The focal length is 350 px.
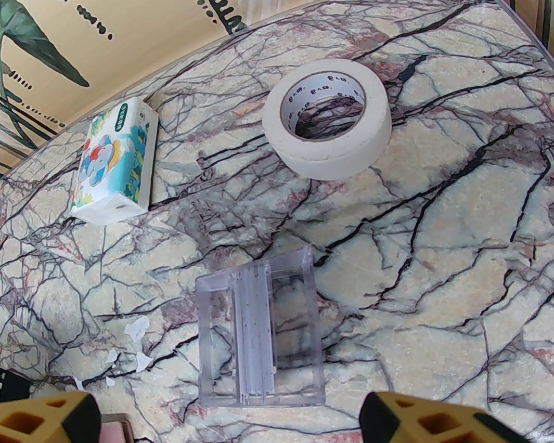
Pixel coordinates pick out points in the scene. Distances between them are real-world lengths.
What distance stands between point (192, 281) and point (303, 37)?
0.312m

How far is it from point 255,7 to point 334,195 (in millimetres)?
317

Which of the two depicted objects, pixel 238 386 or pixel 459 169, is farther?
pixel 459 169

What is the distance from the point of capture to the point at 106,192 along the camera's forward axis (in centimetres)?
33.2

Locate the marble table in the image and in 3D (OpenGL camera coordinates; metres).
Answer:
(453, 207), at (0.145, 0.011, -0.257)

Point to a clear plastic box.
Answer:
(260,332)

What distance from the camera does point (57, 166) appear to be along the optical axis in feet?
1.665

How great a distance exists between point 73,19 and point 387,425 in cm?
55.7

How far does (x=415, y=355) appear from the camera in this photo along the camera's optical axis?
23.0cm

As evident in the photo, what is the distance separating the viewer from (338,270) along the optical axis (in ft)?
0.908

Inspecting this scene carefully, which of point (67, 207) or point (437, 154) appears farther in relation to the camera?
point (67, 207)

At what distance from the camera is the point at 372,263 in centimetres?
26.8

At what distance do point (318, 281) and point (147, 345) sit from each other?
18.2 centimetres

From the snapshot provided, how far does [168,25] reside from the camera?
430 mm

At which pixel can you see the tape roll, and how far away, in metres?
(328, 116), 0.332 metres

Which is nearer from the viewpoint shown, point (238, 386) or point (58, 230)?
point (238, 386)

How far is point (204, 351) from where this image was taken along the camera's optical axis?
28.4 cm

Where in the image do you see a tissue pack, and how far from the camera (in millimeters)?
(112, 166), 343 millimeters

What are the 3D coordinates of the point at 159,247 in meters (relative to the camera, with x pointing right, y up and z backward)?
(-0.123, -0.028, -0.354)

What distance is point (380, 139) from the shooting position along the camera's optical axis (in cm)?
27.7

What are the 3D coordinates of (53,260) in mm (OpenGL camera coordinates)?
(-318, -58, -423)
